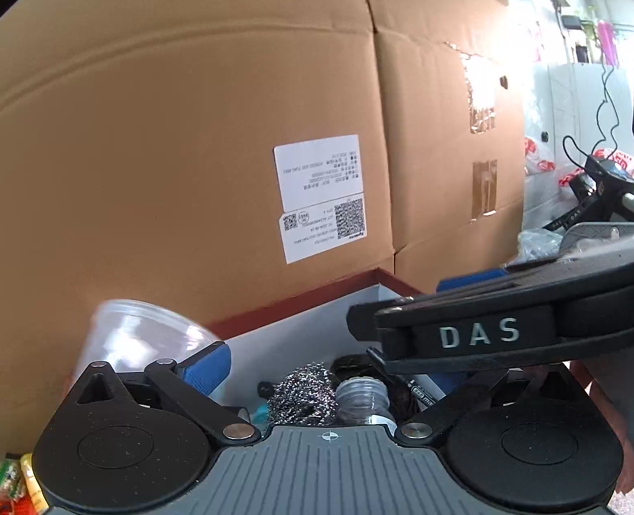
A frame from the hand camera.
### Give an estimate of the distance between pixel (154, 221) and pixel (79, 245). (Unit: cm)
8.4 centimeters

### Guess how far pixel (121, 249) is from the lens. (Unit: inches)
9.8 inches

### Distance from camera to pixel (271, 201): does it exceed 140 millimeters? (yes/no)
yes

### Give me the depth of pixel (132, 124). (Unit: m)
0.222 meters

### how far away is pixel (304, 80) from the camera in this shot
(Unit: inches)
11.5 inches

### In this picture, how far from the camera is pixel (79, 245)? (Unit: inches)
8.9 inches

